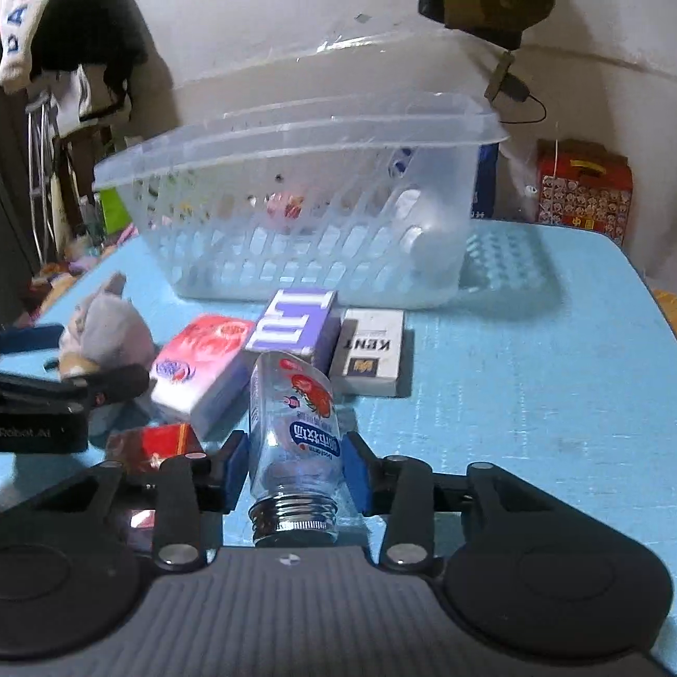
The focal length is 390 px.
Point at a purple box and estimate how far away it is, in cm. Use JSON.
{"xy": [298, 323], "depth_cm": 19.5}
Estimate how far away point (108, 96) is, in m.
0.915
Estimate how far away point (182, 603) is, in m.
0.044
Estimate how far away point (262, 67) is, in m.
0.849
